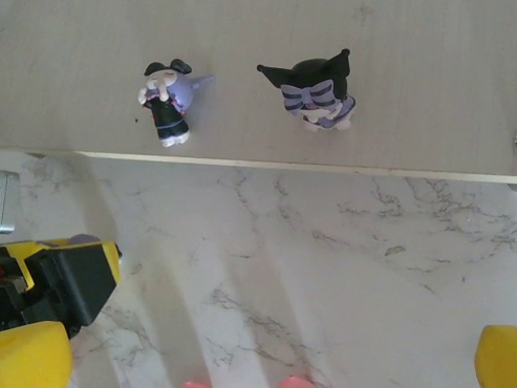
**Give the distance from the end effector fingertips to the striped bow seen at (318, 93).
[A] 4.3 cm
[B] 15.7 cm
[C] 8.2 cm**
B

